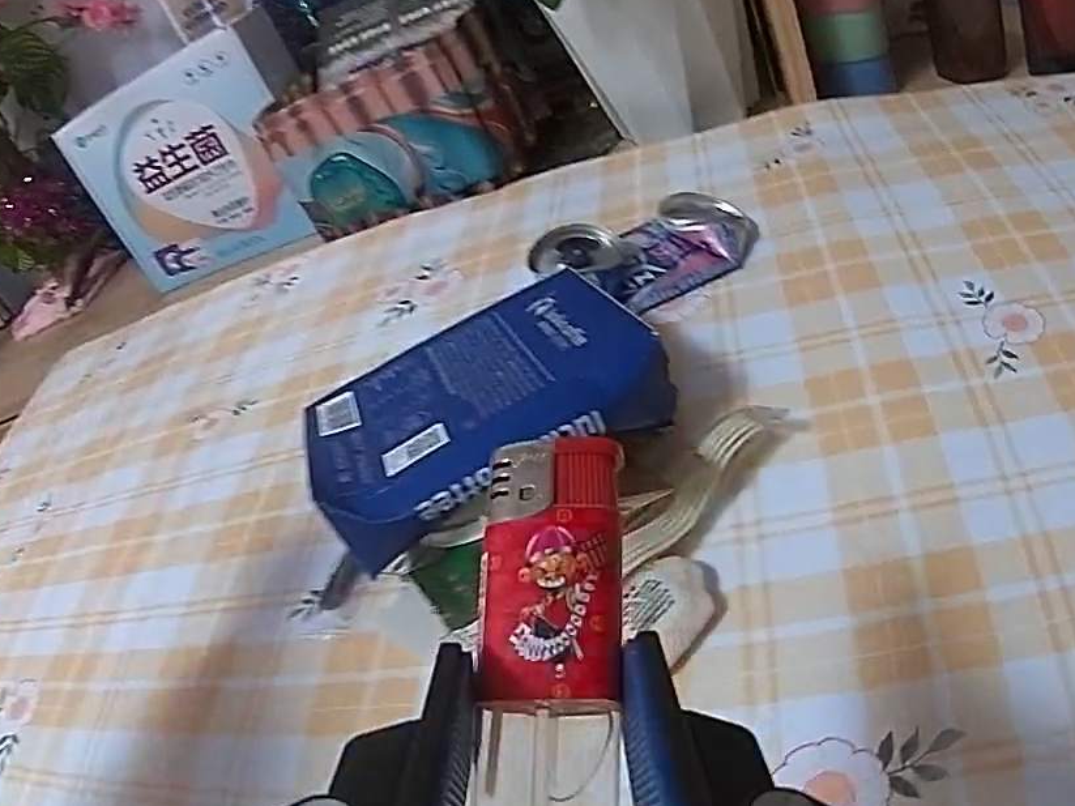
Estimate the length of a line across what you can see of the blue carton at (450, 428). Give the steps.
Actual size: about 15.0 cm
Edges: (314, 503), (645, 322)
Size in the image = sqrt((645 - 314)^2 + (503 - 322)^2) = 377 px
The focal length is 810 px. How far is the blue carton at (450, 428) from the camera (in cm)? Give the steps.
Depth = focal length * actual size / size in the image = 810 * 15.0 / 377 = 32.2 cm
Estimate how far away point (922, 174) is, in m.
0.42
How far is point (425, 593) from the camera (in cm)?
30.1
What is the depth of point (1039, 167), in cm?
39.2
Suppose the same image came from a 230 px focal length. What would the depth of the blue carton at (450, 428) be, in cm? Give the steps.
Depth = focal length * actual size / size in the image = 230 * 15.0 / 377 = 9.2 cm
